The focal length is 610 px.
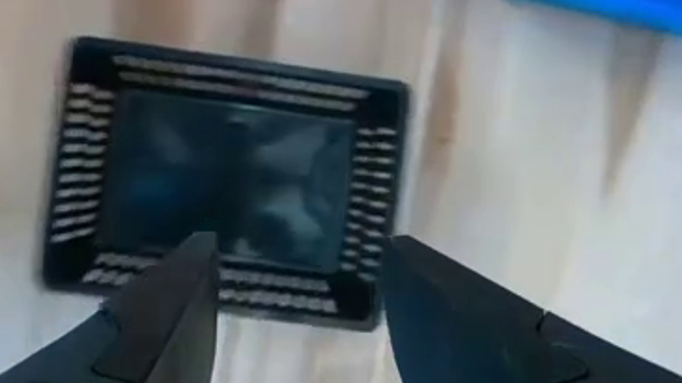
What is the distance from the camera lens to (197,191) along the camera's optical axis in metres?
0.317

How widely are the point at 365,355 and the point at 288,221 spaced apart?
8.8 cm

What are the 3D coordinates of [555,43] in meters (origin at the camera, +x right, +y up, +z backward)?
(0.118, 0.083, -0.352)

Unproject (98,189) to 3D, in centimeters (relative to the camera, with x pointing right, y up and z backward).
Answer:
(-12.6, 0.1, -29.9)

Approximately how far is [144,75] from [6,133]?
0.087 metres

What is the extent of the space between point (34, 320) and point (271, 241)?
5.29 inches

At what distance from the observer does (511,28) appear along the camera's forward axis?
1.137ft

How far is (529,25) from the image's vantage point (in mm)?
348

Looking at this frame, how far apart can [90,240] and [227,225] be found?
0.071 metres

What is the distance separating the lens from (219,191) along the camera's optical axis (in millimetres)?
319

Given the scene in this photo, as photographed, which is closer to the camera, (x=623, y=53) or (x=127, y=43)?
(x=127, y=43)

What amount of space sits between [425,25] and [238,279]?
17.0 centimetres

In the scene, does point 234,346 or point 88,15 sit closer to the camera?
point 88,15

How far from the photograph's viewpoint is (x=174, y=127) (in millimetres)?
312

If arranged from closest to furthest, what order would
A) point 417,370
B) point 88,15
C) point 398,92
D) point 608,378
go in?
point 608,378 → point 417,370 → point 398,92 → point 88,15

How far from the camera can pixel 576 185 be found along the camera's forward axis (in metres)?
0.361

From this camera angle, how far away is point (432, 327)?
0.286 feet

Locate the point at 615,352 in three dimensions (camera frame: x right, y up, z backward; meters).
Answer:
(0.029, -0.017, -0.072)

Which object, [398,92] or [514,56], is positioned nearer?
[398,92]

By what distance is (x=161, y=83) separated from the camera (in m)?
0.294

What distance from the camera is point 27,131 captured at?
0.300 metres

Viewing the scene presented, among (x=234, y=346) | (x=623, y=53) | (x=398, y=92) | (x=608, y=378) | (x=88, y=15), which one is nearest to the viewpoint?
(x=608, y=378)
